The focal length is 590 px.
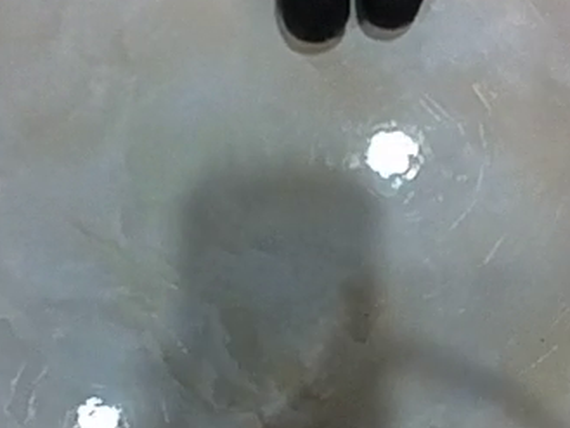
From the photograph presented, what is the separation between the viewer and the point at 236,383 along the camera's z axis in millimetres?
110

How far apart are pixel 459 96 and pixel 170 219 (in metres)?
0.059

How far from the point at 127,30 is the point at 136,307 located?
5.5 cm

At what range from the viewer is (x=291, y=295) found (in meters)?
0.109

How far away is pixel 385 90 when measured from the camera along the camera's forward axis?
108mm

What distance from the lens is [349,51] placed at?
10.8 cm

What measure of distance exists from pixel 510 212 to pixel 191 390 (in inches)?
2.77

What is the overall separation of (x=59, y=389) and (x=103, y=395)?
0.033ft

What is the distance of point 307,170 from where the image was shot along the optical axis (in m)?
0.109

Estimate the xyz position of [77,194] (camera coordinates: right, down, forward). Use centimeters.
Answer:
(-4.1, -0.4, 11.3)

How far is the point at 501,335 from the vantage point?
106mm

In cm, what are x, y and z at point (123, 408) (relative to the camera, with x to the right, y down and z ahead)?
(-3.3, 3.9, 11.2)

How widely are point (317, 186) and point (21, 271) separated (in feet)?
0.207

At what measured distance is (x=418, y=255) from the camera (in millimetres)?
107

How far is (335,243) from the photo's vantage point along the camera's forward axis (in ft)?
0.356

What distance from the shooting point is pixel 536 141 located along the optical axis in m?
0.105

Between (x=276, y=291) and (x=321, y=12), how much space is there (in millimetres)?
51

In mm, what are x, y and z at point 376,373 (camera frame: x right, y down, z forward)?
(17, 30, 108)
